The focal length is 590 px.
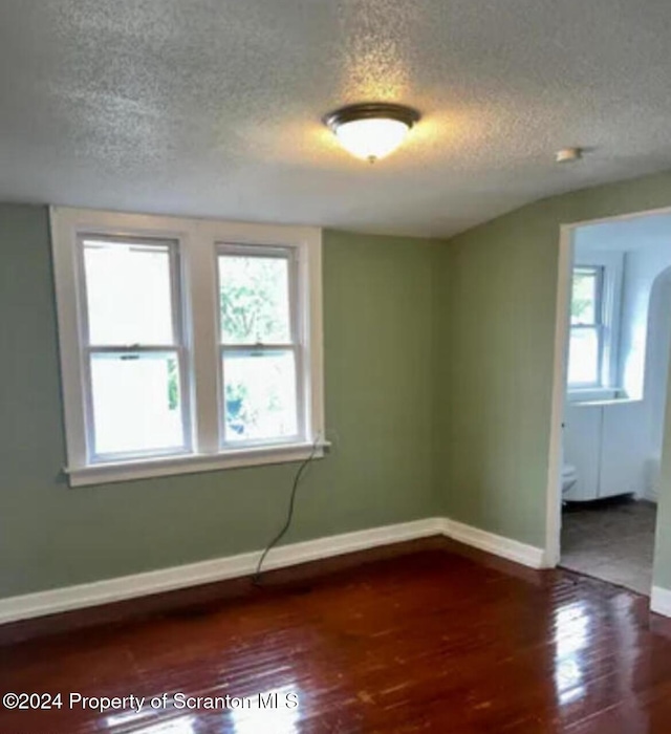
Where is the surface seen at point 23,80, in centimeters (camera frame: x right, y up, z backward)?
(-95, 87, -180)

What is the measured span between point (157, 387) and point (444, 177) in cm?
201

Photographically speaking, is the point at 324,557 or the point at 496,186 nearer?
the point at 496,186

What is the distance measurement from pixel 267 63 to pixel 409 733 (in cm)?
236

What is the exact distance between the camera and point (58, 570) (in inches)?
127

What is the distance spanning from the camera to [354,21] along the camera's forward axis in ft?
5.09

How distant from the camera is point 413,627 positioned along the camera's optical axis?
3.03 metres

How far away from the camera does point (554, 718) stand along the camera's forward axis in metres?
2.27

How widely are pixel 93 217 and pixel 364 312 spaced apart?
1.80m

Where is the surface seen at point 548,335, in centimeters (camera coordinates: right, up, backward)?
(134, 20, -370)

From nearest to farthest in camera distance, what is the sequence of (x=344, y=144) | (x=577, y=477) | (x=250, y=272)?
(x=344, y=144) < (x=250, y=272) < (x=577, y=477)

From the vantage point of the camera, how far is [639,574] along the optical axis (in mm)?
3629

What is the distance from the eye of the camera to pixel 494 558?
157 inches

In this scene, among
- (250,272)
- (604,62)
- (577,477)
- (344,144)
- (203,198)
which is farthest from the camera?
(577,477)

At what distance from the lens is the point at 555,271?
3.64 metres

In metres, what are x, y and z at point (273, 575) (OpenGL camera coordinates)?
(-0.40, -1.32, -3.75)

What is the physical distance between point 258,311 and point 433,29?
2.41m

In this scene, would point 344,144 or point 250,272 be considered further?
point 250,272

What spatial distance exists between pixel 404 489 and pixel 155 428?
1868 mm

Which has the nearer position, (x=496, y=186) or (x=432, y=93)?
(x=432, y=93)

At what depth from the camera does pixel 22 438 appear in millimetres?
3127

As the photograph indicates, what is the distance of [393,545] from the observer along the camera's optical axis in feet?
13.9

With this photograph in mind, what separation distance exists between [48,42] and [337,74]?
82 centimetres
